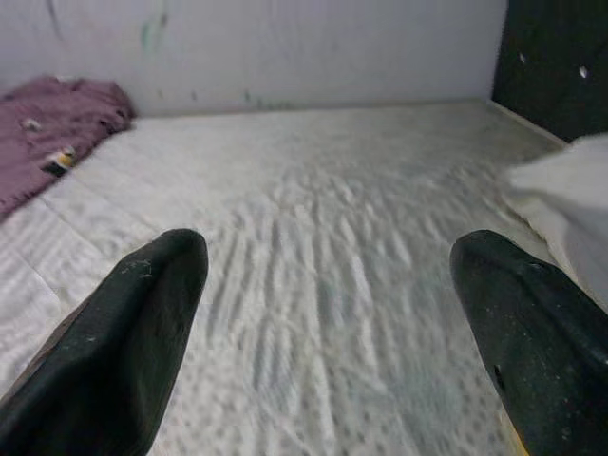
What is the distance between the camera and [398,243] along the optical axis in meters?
0.605

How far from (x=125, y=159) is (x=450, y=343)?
0.889 m

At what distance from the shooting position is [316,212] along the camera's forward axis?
702 mm

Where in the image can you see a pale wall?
[266,48]

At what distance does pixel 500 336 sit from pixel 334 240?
0.542m

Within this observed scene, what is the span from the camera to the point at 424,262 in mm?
562

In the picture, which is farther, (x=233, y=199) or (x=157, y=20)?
(x=157, y=20)

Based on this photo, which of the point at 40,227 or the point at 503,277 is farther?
the point at 40,227

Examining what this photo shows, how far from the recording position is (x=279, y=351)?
43.7 centimetres

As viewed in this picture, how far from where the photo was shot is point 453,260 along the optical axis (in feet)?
0.336

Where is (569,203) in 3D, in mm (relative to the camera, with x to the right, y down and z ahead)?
(346, -30, 503)

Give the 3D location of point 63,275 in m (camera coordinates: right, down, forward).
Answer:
(-0.373, 0.074, 0.586)

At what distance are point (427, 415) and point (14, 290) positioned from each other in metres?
0.585

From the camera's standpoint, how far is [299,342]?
0.447 meters

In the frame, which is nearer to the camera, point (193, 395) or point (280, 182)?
point (193, 395)

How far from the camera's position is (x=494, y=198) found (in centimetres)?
71.4

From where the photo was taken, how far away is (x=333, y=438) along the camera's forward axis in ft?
1.151

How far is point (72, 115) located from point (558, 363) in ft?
4.404
